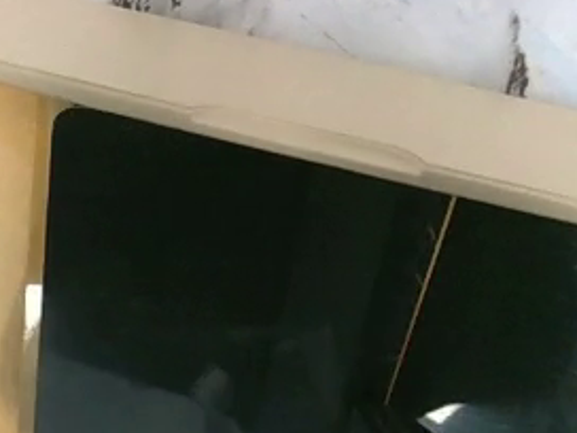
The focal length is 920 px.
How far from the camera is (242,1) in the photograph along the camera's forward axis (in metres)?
0.14

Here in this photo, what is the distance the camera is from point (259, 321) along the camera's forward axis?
0.14 meters

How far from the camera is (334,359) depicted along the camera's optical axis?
141 millimetres

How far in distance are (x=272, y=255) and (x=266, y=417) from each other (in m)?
0.03

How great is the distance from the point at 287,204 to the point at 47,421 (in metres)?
0.06

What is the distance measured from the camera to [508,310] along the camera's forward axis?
0.14 m

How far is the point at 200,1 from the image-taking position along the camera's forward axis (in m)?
0.14

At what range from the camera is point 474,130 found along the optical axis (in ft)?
0.38

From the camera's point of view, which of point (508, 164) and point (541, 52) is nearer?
point (508, 164)

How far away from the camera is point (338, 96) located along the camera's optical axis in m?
0.12

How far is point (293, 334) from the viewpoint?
0.457ft

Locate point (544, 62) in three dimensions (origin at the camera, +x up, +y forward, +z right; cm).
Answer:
(2.1, 13.5, 3.6)

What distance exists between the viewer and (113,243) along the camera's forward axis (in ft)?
0.43

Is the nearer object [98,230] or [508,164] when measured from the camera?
[508,164]

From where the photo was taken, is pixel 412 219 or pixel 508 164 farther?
pixel 412 219

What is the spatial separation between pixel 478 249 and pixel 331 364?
2.8 centimetres

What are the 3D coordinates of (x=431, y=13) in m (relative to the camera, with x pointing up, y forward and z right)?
(0.028, 0.135, 0.020)

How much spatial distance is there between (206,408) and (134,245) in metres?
0.03

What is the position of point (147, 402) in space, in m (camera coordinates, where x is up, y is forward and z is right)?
(-0.030, 0.144, -0.023)

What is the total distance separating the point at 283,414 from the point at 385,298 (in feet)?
0.09
